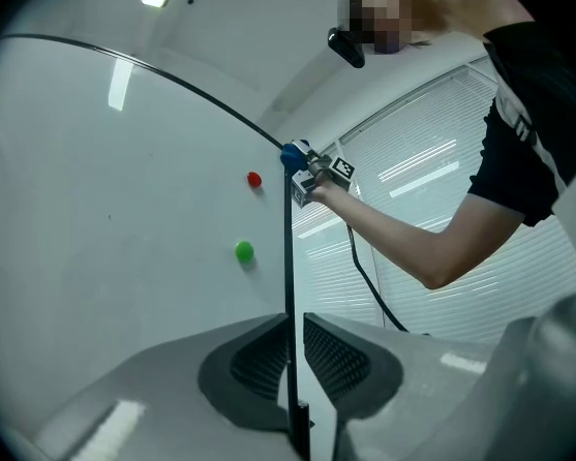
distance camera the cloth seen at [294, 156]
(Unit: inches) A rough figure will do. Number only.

15

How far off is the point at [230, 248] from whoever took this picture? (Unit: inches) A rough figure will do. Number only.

9

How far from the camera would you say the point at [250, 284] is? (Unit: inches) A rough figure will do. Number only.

9

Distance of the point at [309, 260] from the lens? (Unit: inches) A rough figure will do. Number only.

38

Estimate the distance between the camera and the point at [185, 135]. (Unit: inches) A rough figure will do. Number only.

8

